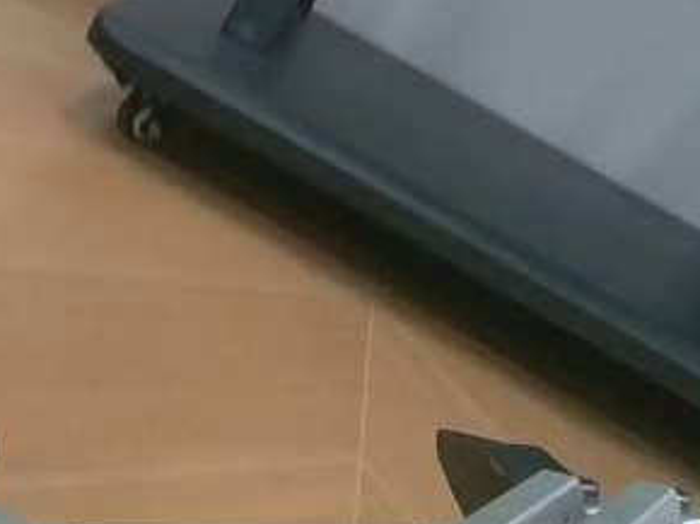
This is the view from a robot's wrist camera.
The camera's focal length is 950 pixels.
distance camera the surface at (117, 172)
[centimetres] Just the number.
61.6
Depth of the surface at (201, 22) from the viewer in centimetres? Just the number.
69.9
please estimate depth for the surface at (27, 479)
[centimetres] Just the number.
34.6
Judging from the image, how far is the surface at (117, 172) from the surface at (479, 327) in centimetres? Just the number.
29.0
